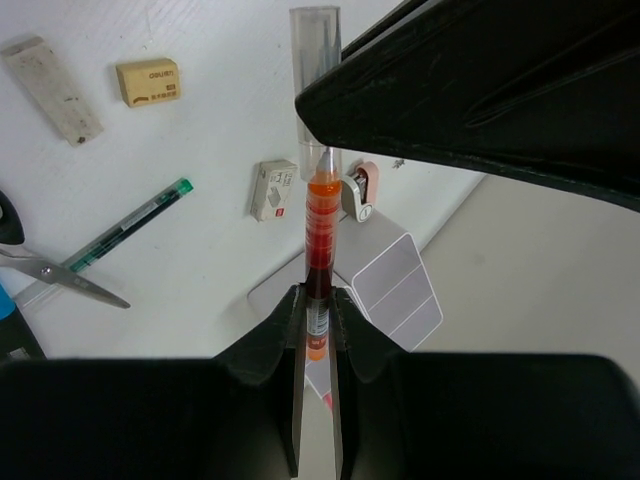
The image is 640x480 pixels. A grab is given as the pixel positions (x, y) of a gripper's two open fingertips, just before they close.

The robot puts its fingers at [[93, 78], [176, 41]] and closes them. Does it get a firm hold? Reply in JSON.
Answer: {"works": false, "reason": "slips"}

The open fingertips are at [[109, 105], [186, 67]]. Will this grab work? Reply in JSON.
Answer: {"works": true}

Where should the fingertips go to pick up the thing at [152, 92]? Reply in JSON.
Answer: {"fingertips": [[139, 40], [153, 115]]}

